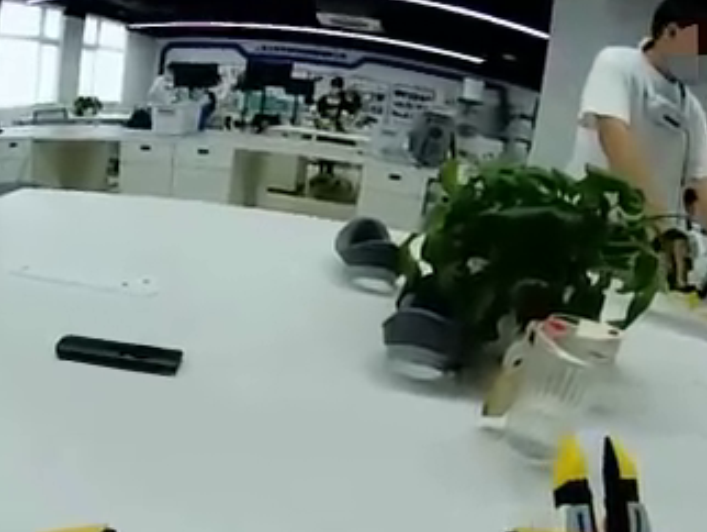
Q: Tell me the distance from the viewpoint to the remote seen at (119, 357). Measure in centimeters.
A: 45.2
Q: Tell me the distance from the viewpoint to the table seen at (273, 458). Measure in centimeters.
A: 37.1
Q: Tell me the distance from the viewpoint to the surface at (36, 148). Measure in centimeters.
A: 261.1
